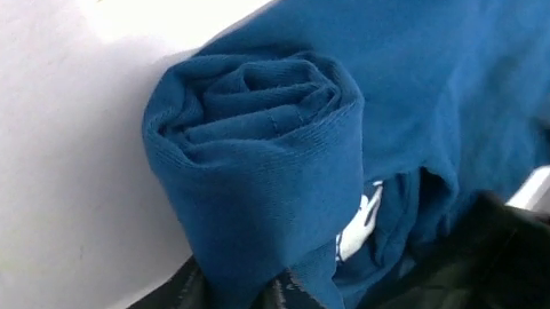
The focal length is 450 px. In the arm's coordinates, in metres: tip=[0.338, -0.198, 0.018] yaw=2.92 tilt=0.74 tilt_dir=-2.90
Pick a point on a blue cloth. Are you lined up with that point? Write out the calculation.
Blue cloth: at (404, 70)
Spot straight below the gripper: (221, 243)
Error right in the image ≈ 0.068 m
Error up in the image ≈ 0.051 m
Image right, in the arm's axes = (cos(yaw), sin(yaw)) = (cos(2.92), sin(2.92)) = (-0.976, 0.220)
Image up, in the arm's axes = (-sin(yaw), cos(yaw)) = (-0.220, -0.976)
Move = error right · image right + error up · image up = 0.068 · (-0.976, 0.220) + 0.051 · (-0.220, -0.976) = (-0.078, -0.035) m
Goal = tip + move = (0.338, -0.198) + (-0.078, -0.035) = (0.260, -0.233) m
Length of the move = √((-0.078)² + (-0.035)²) = 0.085 m
Lined up (within 0.02 m)? 0.085 ≥ 0.02, so no
